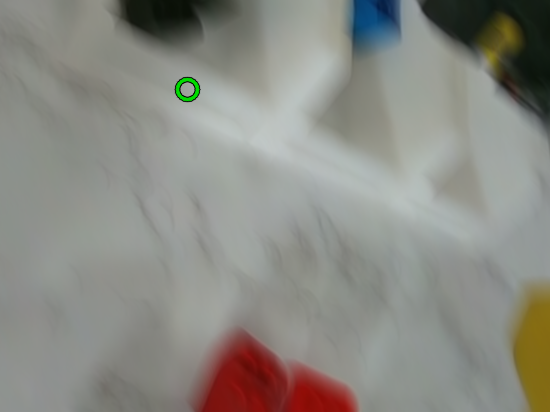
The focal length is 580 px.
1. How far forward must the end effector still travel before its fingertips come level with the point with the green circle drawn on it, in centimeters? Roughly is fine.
18
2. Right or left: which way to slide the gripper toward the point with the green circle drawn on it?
left
